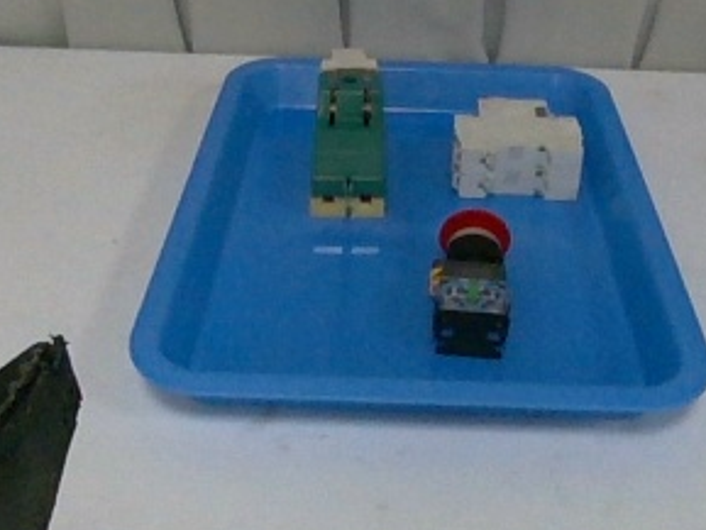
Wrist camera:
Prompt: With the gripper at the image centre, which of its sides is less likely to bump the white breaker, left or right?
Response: left

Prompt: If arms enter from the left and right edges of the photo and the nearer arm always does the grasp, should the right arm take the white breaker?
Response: yes

